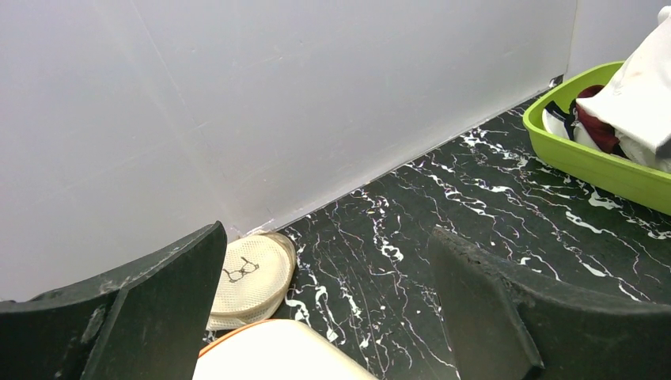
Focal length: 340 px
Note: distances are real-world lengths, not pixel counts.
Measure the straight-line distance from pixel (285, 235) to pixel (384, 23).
Close to 41.2cm.
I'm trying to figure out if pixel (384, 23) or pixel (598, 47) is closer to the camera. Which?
It looks like pixel (384, 23) is nearer.
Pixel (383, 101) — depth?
Pixel (383, 101) sits about 64.6cm away.
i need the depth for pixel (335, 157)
Its depth is about 66.3cm.
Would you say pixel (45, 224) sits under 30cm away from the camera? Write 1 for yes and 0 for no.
0
